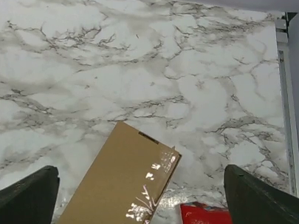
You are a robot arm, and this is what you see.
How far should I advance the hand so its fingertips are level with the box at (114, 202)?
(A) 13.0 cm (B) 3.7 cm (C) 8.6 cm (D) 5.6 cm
(C)
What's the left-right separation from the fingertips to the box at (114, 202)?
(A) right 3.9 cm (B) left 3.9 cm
(B)
